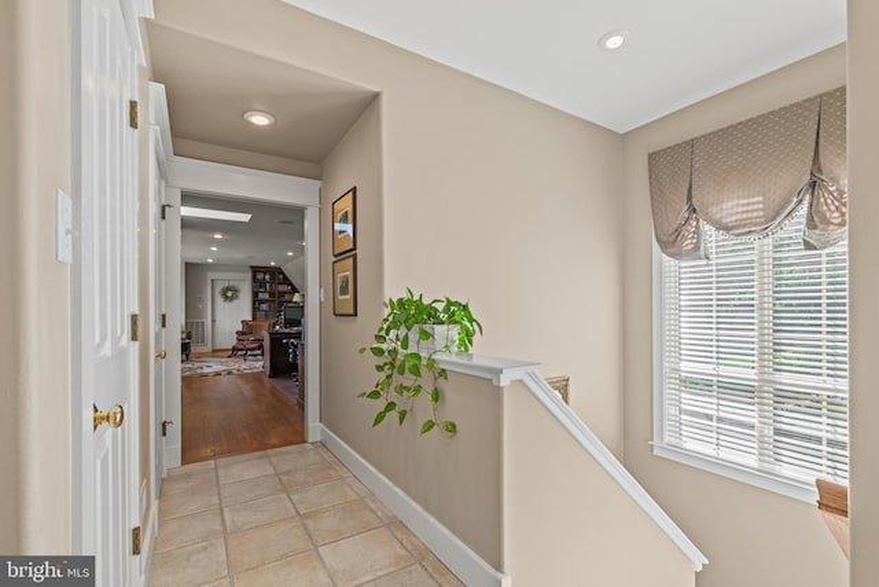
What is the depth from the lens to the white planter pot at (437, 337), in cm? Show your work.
Edge pixels: (408, 339), (459, 339)
True span across the view ≈ 24.0 cm
Apparent span = 459 - 408 = 51 px
Focal length ≈ 400 px
Distance from the camera = focal length × true span / apparent span = 400 × 24.0 / 51 = 188.2 cm
